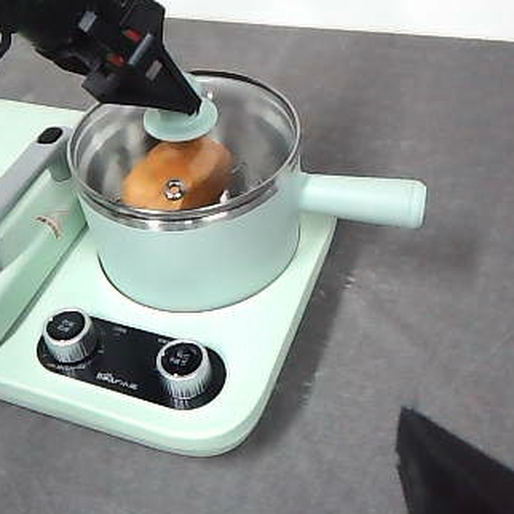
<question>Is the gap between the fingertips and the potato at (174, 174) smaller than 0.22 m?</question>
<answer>no</answer>
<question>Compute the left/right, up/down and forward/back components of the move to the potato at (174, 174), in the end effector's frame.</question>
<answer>left 0.006 m, down 0.044 m, forward 0.357 m</answer>
